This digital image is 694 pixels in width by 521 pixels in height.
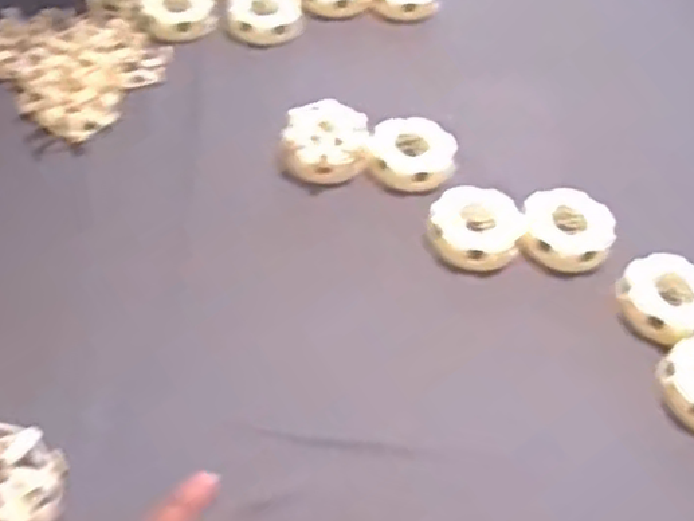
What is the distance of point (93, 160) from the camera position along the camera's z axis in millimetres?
678

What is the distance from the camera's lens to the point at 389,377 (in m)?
0.602

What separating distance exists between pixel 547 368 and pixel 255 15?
1.377 ft

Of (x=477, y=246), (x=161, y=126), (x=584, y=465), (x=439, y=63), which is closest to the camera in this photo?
(x=584, y=465)

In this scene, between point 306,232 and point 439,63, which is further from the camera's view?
point 439,63

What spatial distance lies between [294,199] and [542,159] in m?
0.219

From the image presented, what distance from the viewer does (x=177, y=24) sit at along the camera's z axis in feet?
2.566

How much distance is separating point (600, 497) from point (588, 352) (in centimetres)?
9.7

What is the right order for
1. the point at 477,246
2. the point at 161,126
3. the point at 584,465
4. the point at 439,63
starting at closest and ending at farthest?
the point at 584,465, the point at 477,246, the point at 161,126, the point at 439,63

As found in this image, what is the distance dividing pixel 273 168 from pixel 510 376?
241 mm

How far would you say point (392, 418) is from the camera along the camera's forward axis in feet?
1.928

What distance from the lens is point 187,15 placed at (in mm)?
790

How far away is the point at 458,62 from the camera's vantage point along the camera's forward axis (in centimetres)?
80.5

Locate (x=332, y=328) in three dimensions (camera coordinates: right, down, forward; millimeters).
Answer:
(-11, 47, 616)

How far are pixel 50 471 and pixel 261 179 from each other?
10.97 inches

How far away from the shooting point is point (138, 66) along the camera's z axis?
741mm

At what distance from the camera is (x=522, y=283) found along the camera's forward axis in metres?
0.637

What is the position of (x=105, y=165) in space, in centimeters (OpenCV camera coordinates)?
(-19.0, -7.4, 67.3)

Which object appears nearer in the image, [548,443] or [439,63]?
[548,443]

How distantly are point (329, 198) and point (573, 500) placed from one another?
0.274 metres

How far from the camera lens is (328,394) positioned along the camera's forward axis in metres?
0.588

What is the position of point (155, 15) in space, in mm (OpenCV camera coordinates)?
(-176, -225, 780)

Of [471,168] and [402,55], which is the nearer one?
[471,168]
